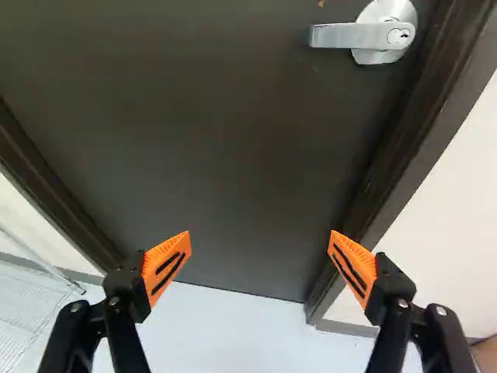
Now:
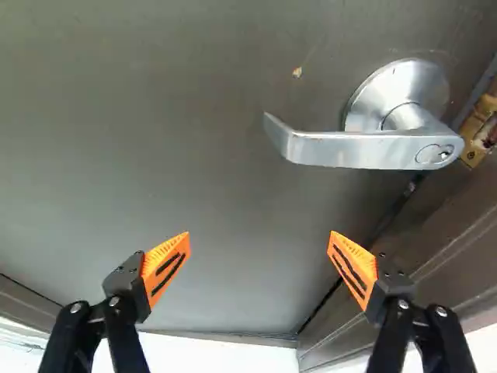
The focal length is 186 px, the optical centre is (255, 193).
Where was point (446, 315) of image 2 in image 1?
on the gripper
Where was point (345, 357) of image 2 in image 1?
hidden
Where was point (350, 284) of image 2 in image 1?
on the gripper
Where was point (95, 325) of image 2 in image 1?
on the gripper
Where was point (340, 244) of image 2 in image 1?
on the gripper
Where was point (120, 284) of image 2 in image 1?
on the gripper
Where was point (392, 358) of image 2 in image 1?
on the gripper
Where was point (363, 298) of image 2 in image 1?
on the gripper
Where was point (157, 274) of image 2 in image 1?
on the gripper
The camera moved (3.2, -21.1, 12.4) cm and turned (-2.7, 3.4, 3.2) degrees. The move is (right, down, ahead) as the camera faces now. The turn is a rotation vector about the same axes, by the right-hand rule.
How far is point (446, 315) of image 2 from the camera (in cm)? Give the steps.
Match in image 1: it moves with the camera, so can't triangulate
Estimated depth: about 9.5 cm
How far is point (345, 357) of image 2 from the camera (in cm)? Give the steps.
Match in image 1: hidden, so can't triangulate
Estimated depth: about 39.4 cm
